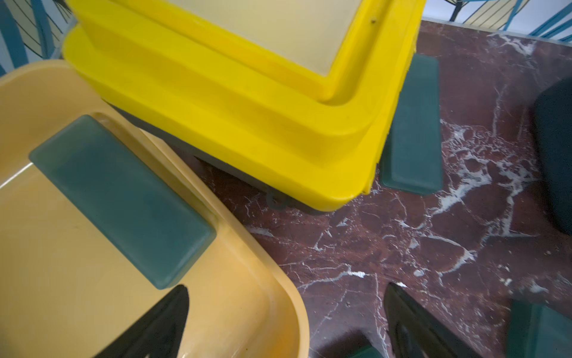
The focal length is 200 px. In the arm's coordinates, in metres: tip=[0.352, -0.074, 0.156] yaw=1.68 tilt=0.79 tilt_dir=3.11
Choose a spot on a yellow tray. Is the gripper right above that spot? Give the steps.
Yellow tray: at (76, 294)
Where the gripper would land: (273, 272)
Error right in the image: about -0.194 m
Error up in the image: about -0.023 m
Image right, in the arm's axes = (cos(yaw), sin(yaw)) = (cos(1.68), sin(1.68)) = (-0.109, 0.994)
Image up, in the arm's axes = (-sin(yaw), cos(yaw)) = (-0.994, -0.109)
Move = error right * image right + error up * image up = -0.194 * (-0.109, 0.994) + (-0.023) * (-0.994, -0.109) = (0.044, -0.190) m
Target = tip + move = (0.352, -0.074) + (0.044, -0.190) = (0.396, -0.264) m
Distance to move = sqrt(0.044^2 + (-0.190)^2) = 0.195 m
Lined up (within 0.02 m)? 0.195 >= 0.02, so no
